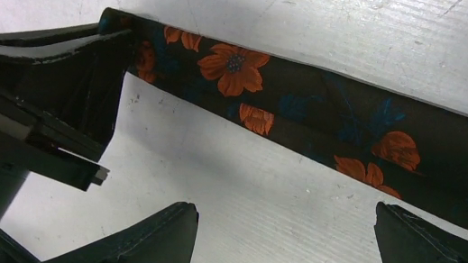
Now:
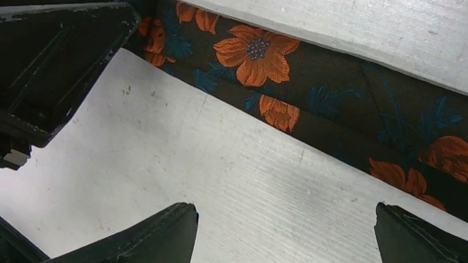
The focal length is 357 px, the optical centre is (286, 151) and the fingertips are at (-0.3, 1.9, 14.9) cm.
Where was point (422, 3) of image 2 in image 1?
[408, 17]
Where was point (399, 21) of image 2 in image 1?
[388, 32]
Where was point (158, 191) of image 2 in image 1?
[162, 195]
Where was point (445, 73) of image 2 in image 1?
[430, 78]
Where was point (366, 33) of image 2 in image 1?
[360, 44]
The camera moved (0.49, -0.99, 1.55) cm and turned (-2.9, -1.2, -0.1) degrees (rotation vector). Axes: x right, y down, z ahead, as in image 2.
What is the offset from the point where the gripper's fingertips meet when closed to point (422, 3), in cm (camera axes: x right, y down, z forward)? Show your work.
In image 1: (408, 17)
Lens distortion: small
Without the rotation = (408, 17) rotated by (2.9, 1.2, 0.1) degrees = (419, -5)
Parallax in y = -5 - 3 = -8 px, too small to triangulate
Estimated depth ≈ 13.8 cm
Right of the camera = (x - centre x) × depth / focal length = (422 - 286) × 13.8 / 357 = 5.3 cm
Down from the camera = (y - centre y) × depth / focal length = (3 - 151) × 13.8 / 357 = -5.7 cm
Offset = (right, down, depth) - fingertips = (5.3, -5.7, 13.8) - (-0.3, 1.9, 14.9) = (5.6, -7.6, -1.1) cm
Between the fingers? no
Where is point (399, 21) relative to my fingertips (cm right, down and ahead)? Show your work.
In image 1: (388, 32)
Lens distortion: small
Without the rotation = (388, 32) rotated by (2.9, 1.2, 0.1) degrees = (398, 11)
Parallax in y = 11 - 21 = -10 px
Pixels from centre = 11 - 151 = -140 px
Depth = (focal length × move down - pixels from centre × move ahead) / parallax = (357 × (-0.99) - (-140) × 1.55) / (-10) = (-353.43 - (-217)) / (-10) = -136.43 / (-10) = 13.6 cm
Right of the camera = (x - centre x) × depth / focal length = (399 - 286) × 13.6 / 357 = 4.3 cm
Down from the camera = (y - centre y) × depth / focal length = (21 - 151) × 13.6 / 357 = -5.0 cm
Offset = (right, down, depth) - fingertips = (4.3, -5.0, 13.6) - (-0.3, 1.9, 14.9) = (4.6, -6.9, -1.3) cm
Between the fingers? no
